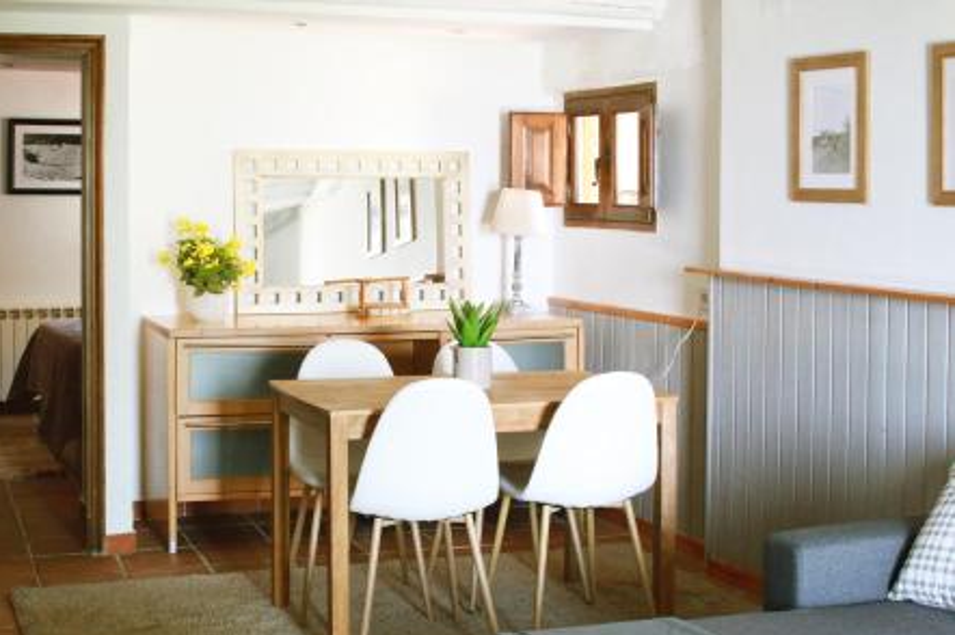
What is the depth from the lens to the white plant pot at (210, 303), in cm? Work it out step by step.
Edge pixels: (180, 302), (234, 307)
Real span across the view ≈ 22.2 cm
Apparent span = √((234 − 180)² + (307 − 302)²) = 54 px
Focal length ≈ 1560 px
Depth = focal length × real span / apparent span = 1560 × 22.2 / 54 = 641.3 cm
